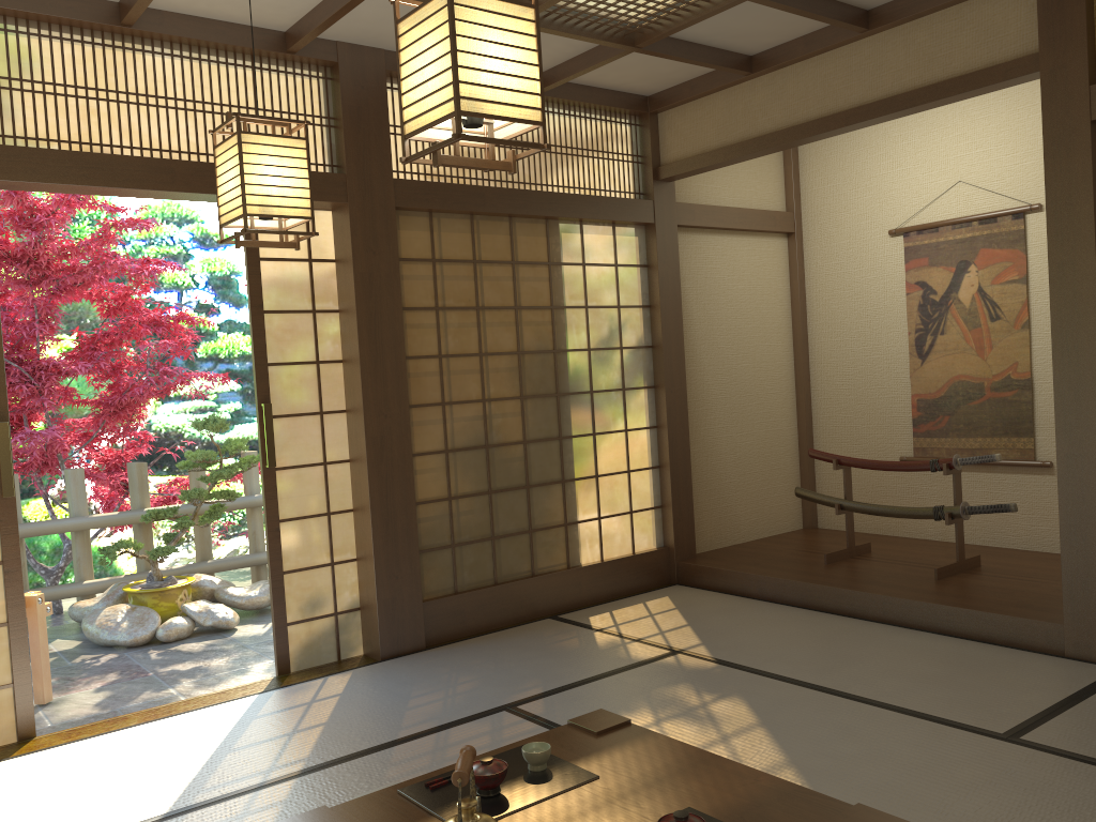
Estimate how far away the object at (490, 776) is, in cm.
227.6
